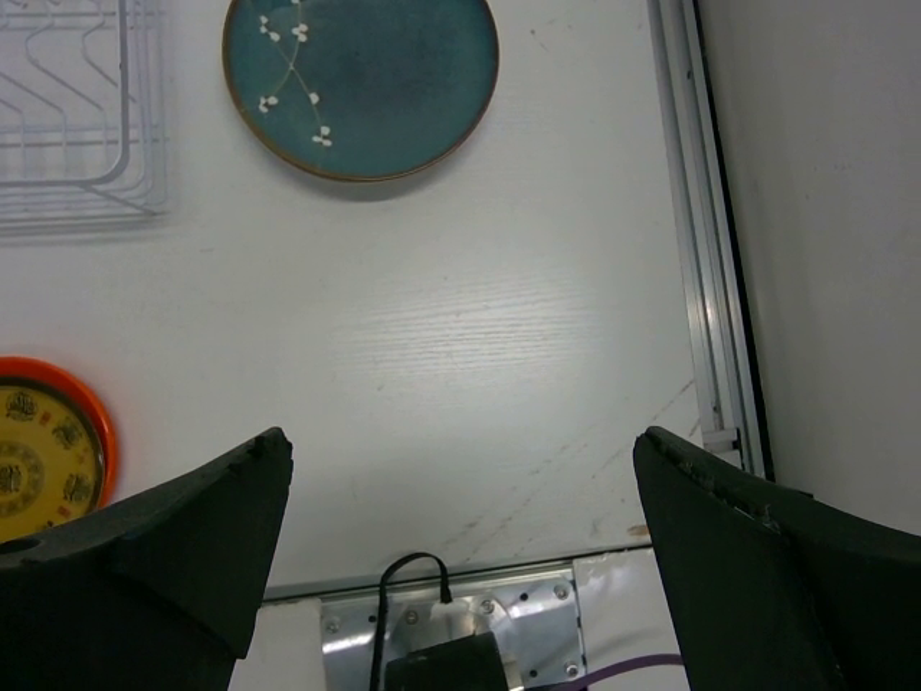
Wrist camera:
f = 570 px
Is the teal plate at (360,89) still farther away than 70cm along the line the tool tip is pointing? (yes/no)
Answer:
No
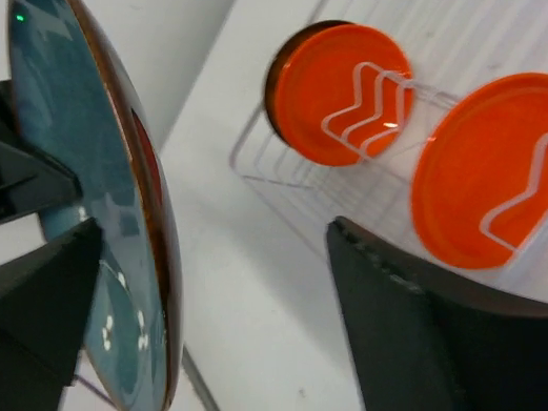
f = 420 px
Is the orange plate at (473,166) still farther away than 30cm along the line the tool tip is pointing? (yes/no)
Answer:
No
